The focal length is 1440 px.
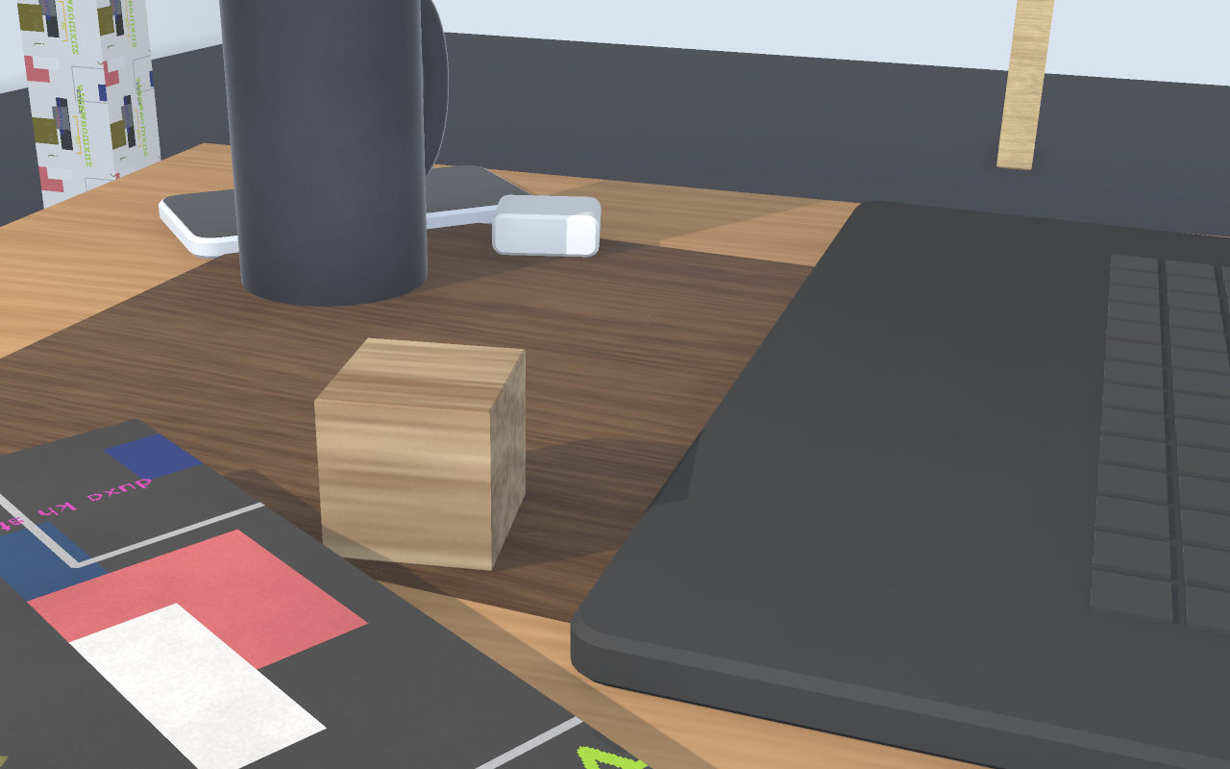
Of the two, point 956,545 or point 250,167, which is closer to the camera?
point 956,545

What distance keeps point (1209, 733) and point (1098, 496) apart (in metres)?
0.093

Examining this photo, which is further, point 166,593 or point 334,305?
point 334,305

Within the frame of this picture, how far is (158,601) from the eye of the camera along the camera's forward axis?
10.79 inches

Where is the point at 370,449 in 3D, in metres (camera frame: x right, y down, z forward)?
(-0.054, 0.014, 0.319)

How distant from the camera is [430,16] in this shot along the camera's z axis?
53.0 cm

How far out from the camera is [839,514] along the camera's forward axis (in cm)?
33.5

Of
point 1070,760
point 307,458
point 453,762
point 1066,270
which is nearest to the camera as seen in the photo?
point 453,762

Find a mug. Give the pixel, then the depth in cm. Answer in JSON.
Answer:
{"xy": [333, 144], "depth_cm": 46.8}

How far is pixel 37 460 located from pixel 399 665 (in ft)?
0.402

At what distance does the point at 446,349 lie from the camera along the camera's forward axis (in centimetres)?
34.6

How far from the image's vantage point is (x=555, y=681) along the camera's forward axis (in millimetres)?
291

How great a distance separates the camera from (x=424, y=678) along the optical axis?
0.829 feet

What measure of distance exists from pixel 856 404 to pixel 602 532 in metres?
0.091

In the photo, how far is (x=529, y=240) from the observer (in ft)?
1.782

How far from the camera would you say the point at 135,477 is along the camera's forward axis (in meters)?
0.322

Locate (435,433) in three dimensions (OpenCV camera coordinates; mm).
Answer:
(-39, 11, 315)

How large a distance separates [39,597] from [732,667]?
0.133 meters
